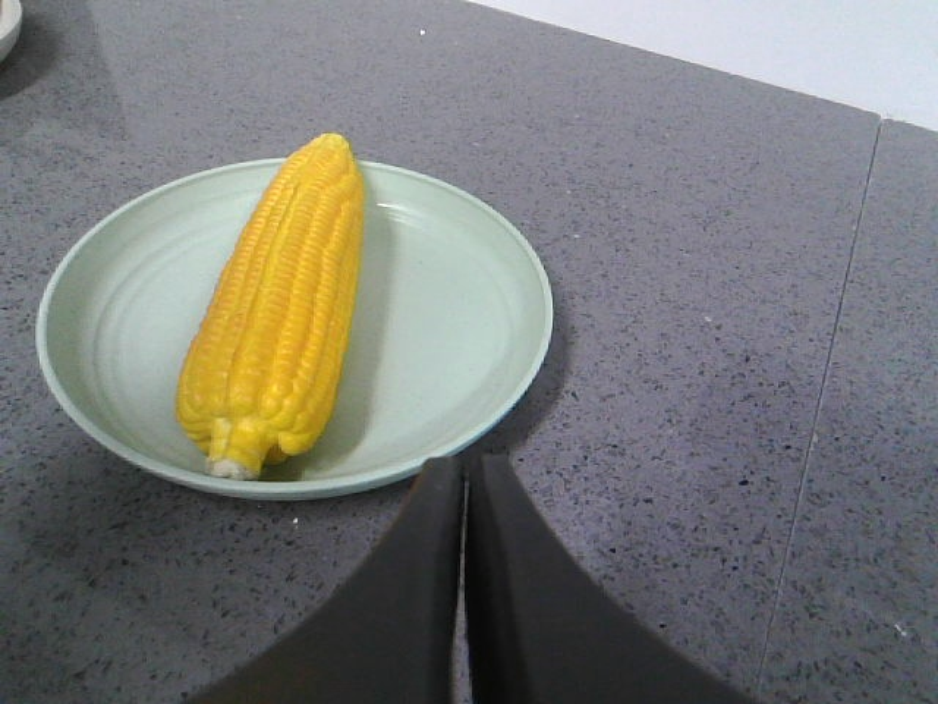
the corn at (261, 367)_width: 4.7 cm
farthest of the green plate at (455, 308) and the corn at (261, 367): The green plate
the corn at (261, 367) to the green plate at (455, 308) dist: 9.6 cm
